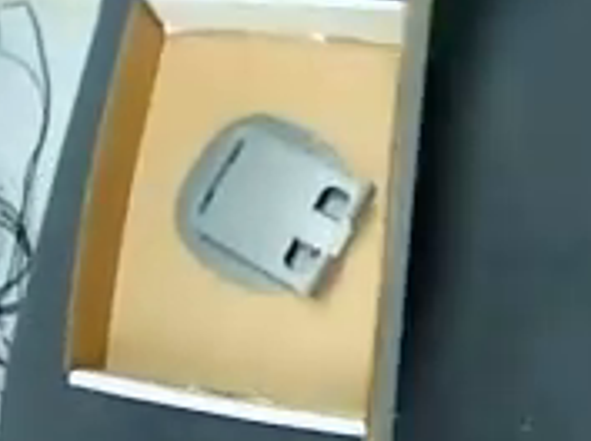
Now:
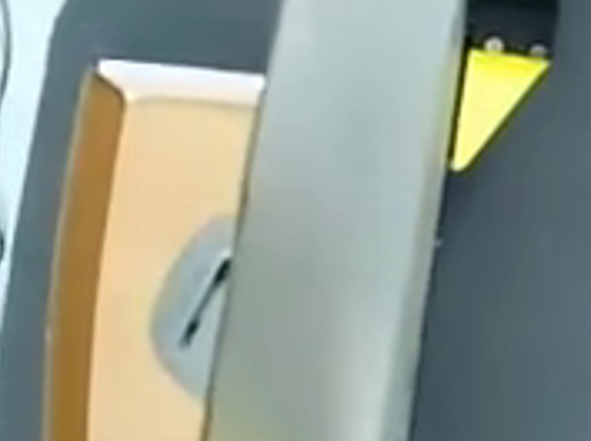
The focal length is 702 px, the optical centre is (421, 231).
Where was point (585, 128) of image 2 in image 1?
[539, 45]
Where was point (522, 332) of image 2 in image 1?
[494, 208]
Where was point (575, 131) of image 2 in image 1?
[530, 47]
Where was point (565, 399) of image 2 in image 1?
[537, 268]
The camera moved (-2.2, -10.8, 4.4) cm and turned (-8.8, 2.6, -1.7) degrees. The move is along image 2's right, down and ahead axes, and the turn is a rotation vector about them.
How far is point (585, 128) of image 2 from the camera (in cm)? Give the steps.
Match in image 1: (539, 45)
Lens distortion: too large to triangulate
Estimated depth ≈ 30.7 cm
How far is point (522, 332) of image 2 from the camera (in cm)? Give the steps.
Match in image 1: (494, 208)
Lens distortion: small
Without the rotation = (494, 208) rotated by (8.8, -2.6, 1.7) degrees = (465, 101)
Parallax in y = 101 - 332 = -231 px
Pixels from centre = 101 - 231 = -130 px
Depth = (focal length · move down - pixels from centre · move ahead) / parallax = (702 · (-10.8) - (-130) · 4.4) / (-231) = (-7581.6 - (-572)) / (-231) = -7009.6 / (-231) = 30.3 cm
